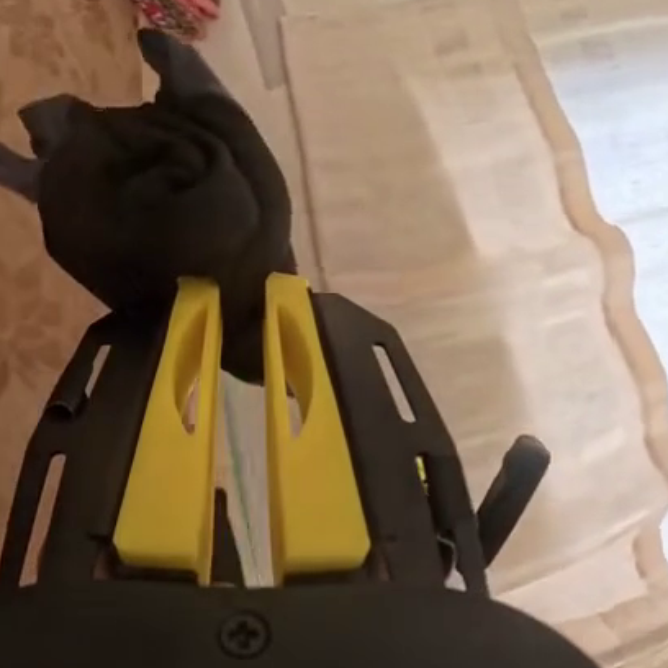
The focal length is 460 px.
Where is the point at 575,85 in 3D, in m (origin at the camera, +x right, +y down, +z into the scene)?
(0.617, -0.576, 0.960)

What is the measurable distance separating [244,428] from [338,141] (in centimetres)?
62.6

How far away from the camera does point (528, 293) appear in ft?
2.951

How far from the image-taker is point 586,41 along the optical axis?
38.37 inches

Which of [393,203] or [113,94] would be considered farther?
[393,203]

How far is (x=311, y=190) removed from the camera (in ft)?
3.021

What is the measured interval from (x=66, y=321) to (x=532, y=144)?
0.987m

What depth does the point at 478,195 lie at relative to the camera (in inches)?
36.59

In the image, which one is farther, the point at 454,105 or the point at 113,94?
the point at 454,105

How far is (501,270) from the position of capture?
2.973 feet

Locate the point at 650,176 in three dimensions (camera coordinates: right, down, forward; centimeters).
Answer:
(76.1, -33.9, 92.1)

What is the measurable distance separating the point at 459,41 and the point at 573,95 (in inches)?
12.29

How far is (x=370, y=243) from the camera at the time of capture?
90.7 cm

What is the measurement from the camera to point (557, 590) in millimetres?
800

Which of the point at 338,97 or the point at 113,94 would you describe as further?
the point at 338,97

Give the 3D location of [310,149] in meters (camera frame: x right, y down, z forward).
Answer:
(-0.043, -0.392, 0.937)

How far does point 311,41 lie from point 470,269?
2.200 feet

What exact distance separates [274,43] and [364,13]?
0.836 feet

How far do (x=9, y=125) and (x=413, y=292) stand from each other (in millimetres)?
735

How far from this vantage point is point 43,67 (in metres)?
0.496

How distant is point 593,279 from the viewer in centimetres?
90.3
